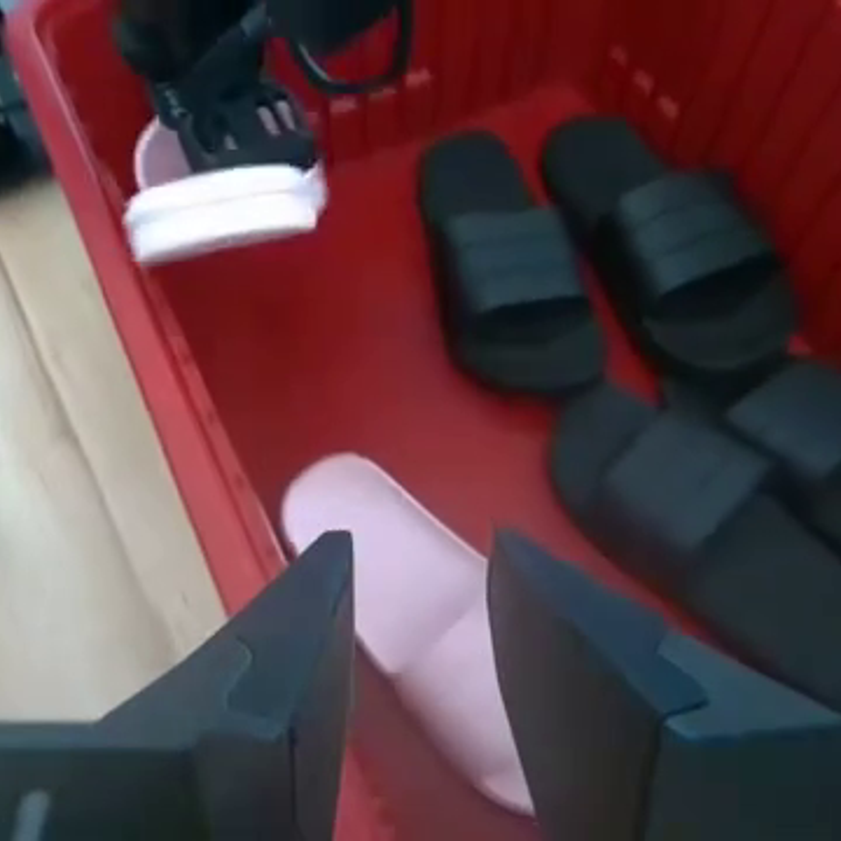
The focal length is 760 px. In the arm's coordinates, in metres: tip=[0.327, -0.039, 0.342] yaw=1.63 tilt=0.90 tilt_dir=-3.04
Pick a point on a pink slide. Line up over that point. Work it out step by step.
Pink slide: at (419, 571)
Where the gripper would land: (410, 791)
Offset right in the picture ~ 0.009 m
Offset up in the picture ~ 0.112 m
Picture right, in the arm's axes = (cos(yaw), sin(yaw)) = (cos(1.63), sin(1.63)) = (-0.059, 0.998)
Picture up, in the arm's axes = (-sin(yaw), cos(yaw)) = (-0.998, -0.059)
Move = offset right * picture right + offset up * picture up = 0.009 * (-0.059, 0.998) + 0.112 * (-0.998, -0.059) = (-0.112, 0.002) m
New position = tip + move = (0.327, -0.039) + (-0.112, 0.002) = (0.215, -0.037) m
Distance to move = sqrt((-0.112)**2 + 0.002**2) = 0.112 m
Lined up to begin with (within 0.02 m)? 0.112 >= 0.02, so no
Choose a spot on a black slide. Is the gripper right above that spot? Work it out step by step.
Black slide: at (522, 328)
Where the gripper would land: (410, 791)
Offset right in the picture ~ 0.081 m
Offset up in the picture ~ 0.272 m
Picture right, in the arm's axes = (cos(yaw), sin(yaw)) = (cos(1.63), sin(1.63)) = (-0.059, 0.998)
Picture up, in the arm's axes = (-sin(yaw), cos(yaw)) = (-0.998, -0.059)
Move = offset right * picture right + offset up * picture up = 0.081 * (-0.059, 0.998) + 0.272 * (-0.998, -0.059) = (-0.276, 0.065) m
New position = tip + move = (0.327, -0.039) + (-0.276, 0.065) = (0.051, 0.026) m
Distance to move = sqrt((-0.276)**2 + 0.065**2) = 0.284 m
Lined up (within 0.02 m)? 0.284 >= 0.02, so no
